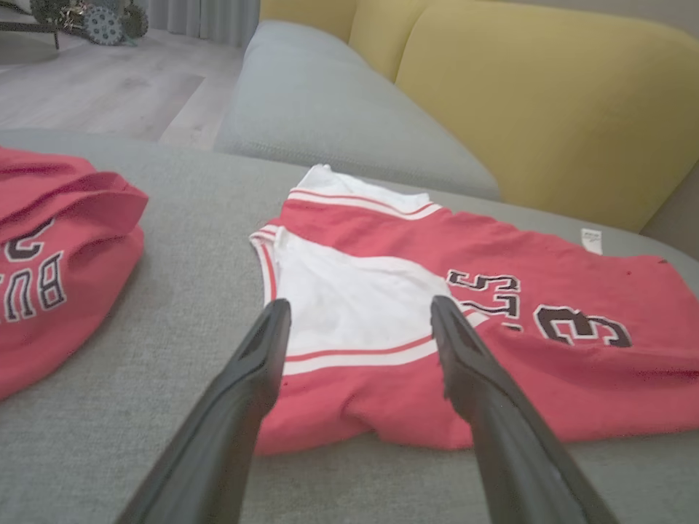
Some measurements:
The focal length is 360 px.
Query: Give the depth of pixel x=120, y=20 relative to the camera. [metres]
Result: Roughly 2.251 metres from the viewpoint.
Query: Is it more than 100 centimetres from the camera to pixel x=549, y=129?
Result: No.
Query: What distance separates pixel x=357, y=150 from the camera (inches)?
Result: Estimated at 25.0 inches.
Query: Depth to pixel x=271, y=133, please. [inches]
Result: It's about 23.9 inches away.
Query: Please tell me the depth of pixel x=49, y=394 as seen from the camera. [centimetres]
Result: The camera is 15.7 centimetres from pixel x=49, y=394.
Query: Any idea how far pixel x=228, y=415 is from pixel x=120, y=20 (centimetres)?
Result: I get 302.3 centimetres.
